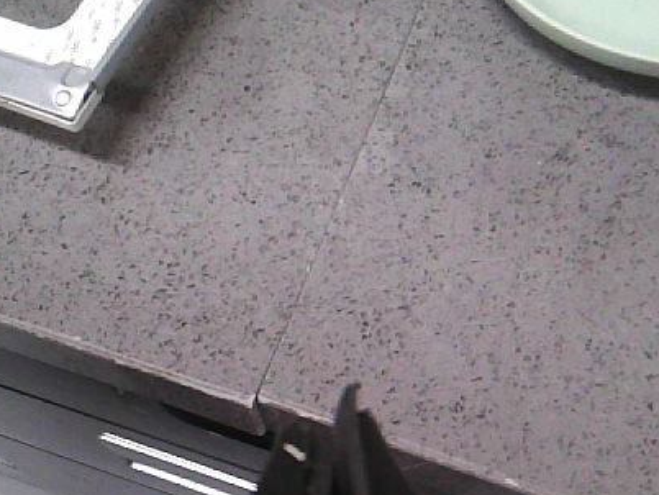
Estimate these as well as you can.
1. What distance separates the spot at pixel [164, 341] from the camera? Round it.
Around 31 cm.
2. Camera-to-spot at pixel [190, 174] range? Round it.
Around 35 cm.
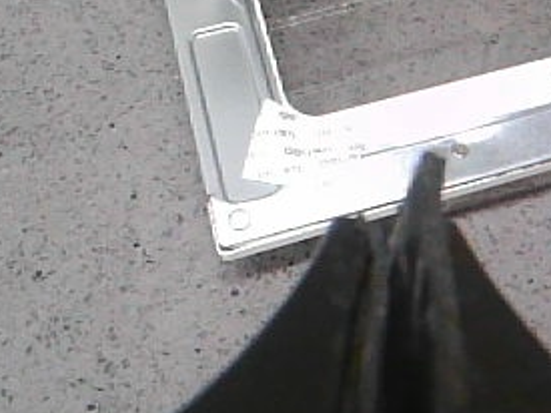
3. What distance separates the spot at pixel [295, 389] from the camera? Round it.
Around 8 cm.
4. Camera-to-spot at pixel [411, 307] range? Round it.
Around 11 cm.
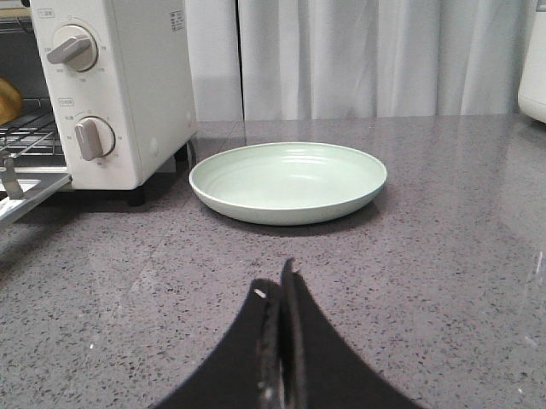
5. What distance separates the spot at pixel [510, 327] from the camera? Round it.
Around 24 cm.
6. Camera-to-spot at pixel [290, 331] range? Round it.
Around 9 cm.
